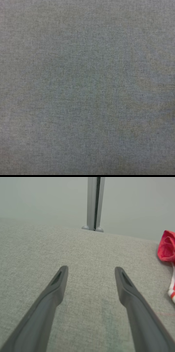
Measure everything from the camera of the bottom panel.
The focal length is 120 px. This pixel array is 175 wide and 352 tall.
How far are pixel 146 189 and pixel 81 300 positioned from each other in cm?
48.2

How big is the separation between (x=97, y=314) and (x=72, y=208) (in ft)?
1.723

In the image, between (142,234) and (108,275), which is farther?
(142,234)

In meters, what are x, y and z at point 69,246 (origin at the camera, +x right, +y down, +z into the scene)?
(-0.033, -0.033, 0.217)

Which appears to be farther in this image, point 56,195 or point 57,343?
point 56,195

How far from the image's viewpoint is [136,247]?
23.4 cm

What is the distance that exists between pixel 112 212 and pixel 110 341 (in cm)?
50.7

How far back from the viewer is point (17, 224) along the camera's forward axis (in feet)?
0.976

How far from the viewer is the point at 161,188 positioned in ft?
1.319

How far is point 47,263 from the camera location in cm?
17.7

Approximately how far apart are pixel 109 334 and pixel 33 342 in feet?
0.254

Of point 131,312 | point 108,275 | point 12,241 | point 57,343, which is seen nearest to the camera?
point 131,312

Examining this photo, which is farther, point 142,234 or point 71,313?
point 142,234

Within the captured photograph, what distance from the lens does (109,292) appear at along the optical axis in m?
0.143

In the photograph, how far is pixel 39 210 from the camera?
594mm

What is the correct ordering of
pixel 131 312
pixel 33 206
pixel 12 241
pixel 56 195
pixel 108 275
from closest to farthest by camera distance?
pixel 131 312 → pixel 108 275 → pixel 12 241 → pixel 56 195 → pixel 33 206

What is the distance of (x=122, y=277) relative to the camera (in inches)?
3.64

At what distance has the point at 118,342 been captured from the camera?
0.342 feet

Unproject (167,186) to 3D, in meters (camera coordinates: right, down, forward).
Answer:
(0.283, -0.277, 0.392)

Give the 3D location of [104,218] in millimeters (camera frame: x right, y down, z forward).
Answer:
(78, -210, 536)

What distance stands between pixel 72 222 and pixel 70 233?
0.344 meters

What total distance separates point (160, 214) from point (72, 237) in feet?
1.348

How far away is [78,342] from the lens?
0.339ft
